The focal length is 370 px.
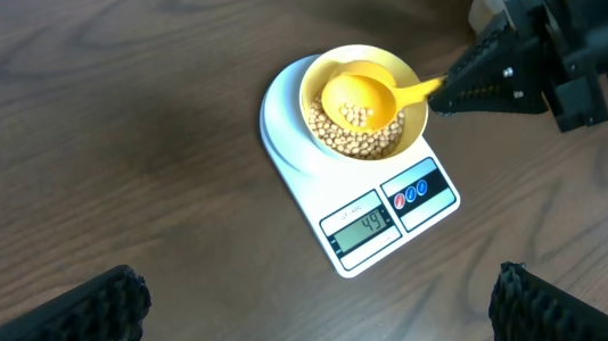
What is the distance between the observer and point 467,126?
427mm

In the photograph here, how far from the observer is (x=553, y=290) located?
7.8 centimetres

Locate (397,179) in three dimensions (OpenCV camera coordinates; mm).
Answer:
(97, 9, 378)

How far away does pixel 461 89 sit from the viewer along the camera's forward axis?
259 millimetres

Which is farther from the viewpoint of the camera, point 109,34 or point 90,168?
point 109,34

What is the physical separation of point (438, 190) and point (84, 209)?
0.354m

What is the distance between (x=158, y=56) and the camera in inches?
16.83

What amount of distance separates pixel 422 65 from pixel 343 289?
11.18 inches

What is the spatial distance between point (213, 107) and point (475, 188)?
1.001 feet

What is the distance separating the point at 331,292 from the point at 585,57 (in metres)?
0.278

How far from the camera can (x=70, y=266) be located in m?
0.353

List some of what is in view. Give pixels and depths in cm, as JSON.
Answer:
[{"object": "white scale", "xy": [360, 222], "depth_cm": 36.5}]

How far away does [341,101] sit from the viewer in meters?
0.318

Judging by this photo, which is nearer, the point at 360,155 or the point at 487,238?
the point at 360,155

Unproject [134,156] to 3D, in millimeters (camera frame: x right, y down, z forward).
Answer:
(-173, -15, 389)

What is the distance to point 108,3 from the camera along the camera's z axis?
0.445 meters

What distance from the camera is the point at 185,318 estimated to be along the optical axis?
34.6 cm

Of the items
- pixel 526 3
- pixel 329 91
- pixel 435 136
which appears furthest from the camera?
pixel 435 136
